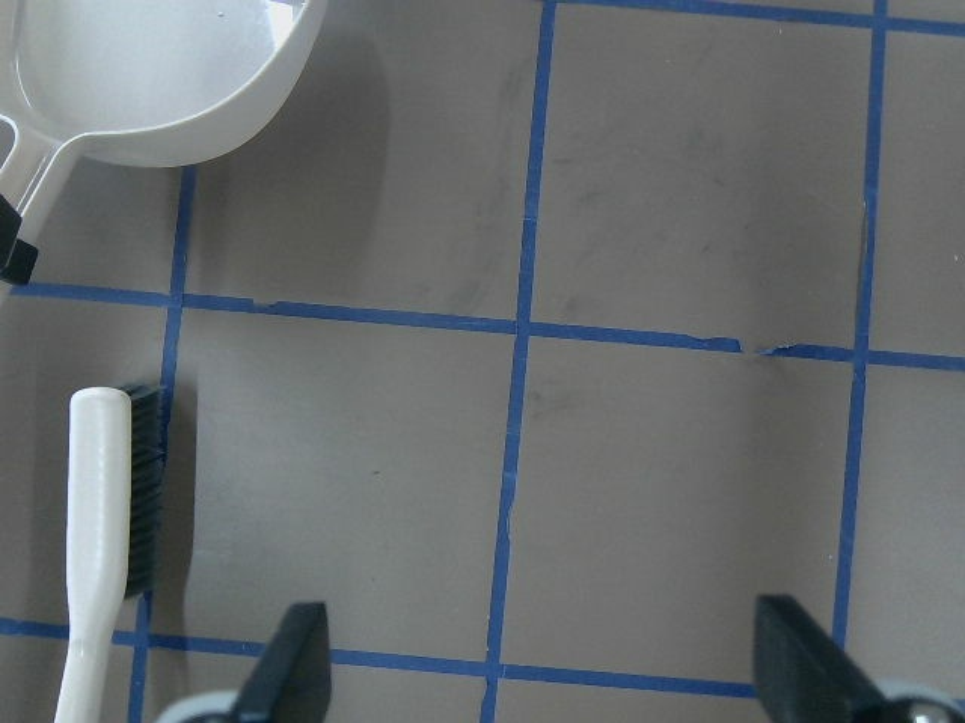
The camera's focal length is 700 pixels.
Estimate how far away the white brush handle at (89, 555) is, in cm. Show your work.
Physical size ≈ 3.5 cm
Endpoints: (67, 554), (126, 557)
Size in the image = √((126 − 67)² + (557 − 554)²) = 59 px
Depth = focal length × physical size ÷ size in the image = 700 × 3.5 ÷ 59 = 41.5 cm
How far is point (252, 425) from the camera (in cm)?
48.9
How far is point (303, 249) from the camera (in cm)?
49.2
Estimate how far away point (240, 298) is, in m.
0.491
